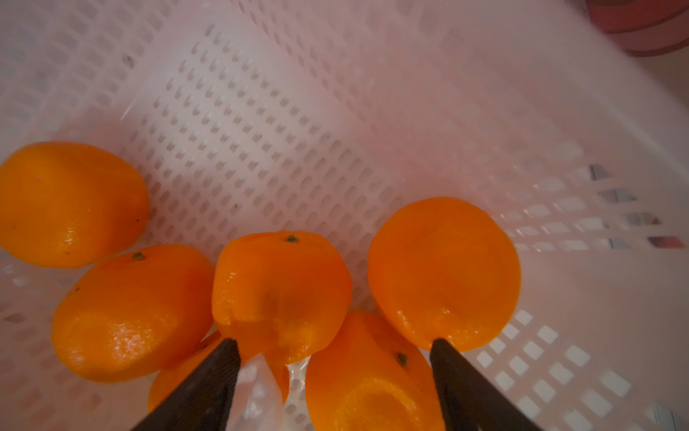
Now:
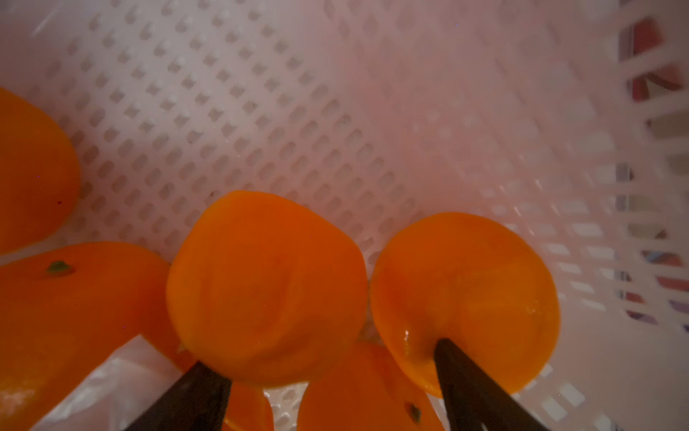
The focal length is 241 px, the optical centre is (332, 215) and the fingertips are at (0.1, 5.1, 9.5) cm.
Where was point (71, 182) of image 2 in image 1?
[144, 207]
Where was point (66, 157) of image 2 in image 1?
[141, 191]
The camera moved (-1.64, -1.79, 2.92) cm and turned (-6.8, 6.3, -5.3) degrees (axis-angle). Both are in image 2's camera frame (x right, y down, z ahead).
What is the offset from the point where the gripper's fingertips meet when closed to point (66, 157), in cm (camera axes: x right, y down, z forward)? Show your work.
In image 1: (141, 191)
Lens distortion: small
With the camera's turn undone = (141, 191) rotated by (6.8, -6.3, 5.3) degrees = (93, 136)
Disparity in x = 93 - 66 = 27 px
Pixels from centre = 93 - 332 = -239 px
Depth = (focal length * move right - pixels from centre * move ahead) / disparity = (241 * (-1.64) - (-239) * 2.92) / 27 = (-395.24 - (-697.88)) / 27 = 302.64 / 27 = 11.2 cm
Right of the camera ≈ -12.4 cm
Down from the camera ≈ -2.5 cm
Offset = (right, down, depth) - fingertips = (-12.4, -2.5, 11.2) - (0.1, 5.1, 9.5) = (-12.5, -7.6, 1.7) cm
Between the fingers? no
